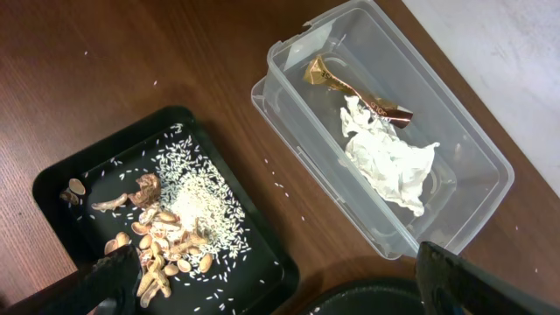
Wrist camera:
The surface at 495,126 is how far from the surface at 43,93? 71.8 cm
Camera-wise, the surface at 495,126 or the surface at 185,297, which is closer? The surface at 185,297
Looking at this photo, would you say the surface at 467,52 is nearer to the camera than the surface at 64,100? (yes/no) No
Say whether the surface at 342,240 is located less than 58 cm from the camera that shot this. (yes/no) Yes
Can you tell how far the surface at 43,93 is from the camera? 35.5 cm
From where this photo was taken, how far away is the surface at 59,120? 35.1 cm
